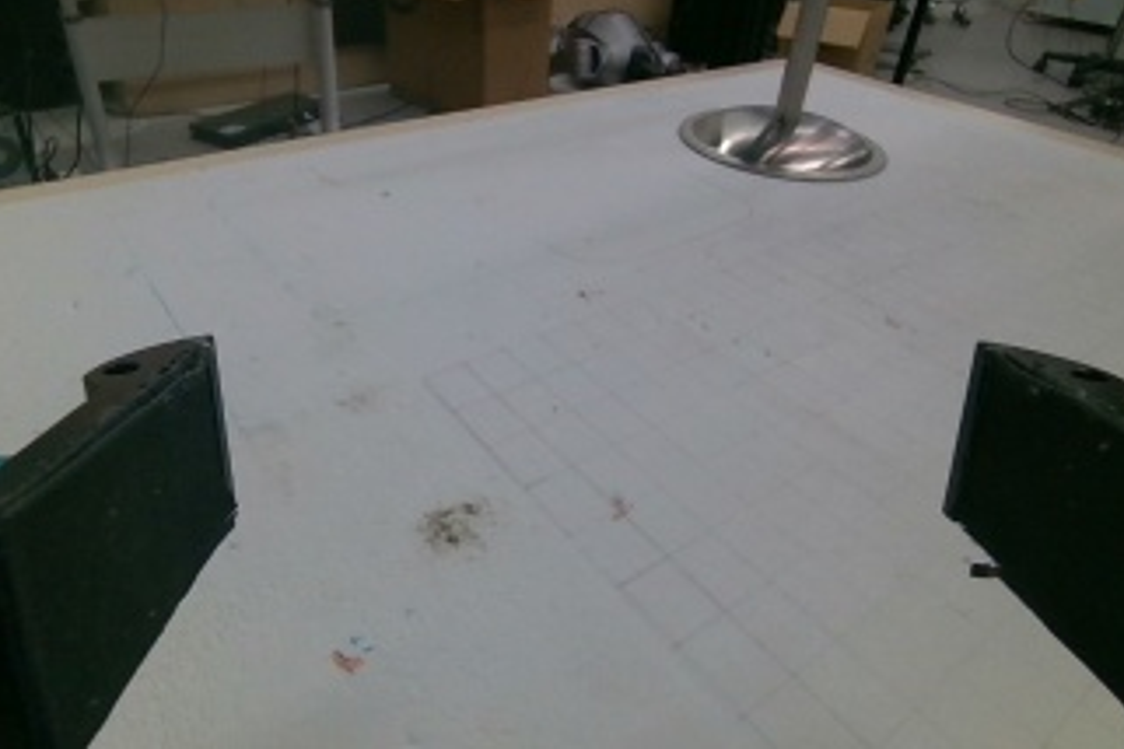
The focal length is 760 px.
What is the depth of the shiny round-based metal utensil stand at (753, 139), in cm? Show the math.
Real size ~ 14.4 cm
Endpoints: (681, 127), (884, 161)
Size in pixels = sqrt((884 - 681)**2 + (161 - 127)**2) = 206 px
Depth = focal length * real size / size in pixels = 760 * 14.4 / 206 = 53.1 cm
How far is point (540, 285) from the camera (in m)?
0.370
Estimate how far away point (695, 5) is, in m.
2.882
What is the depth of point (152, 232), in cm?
39.7
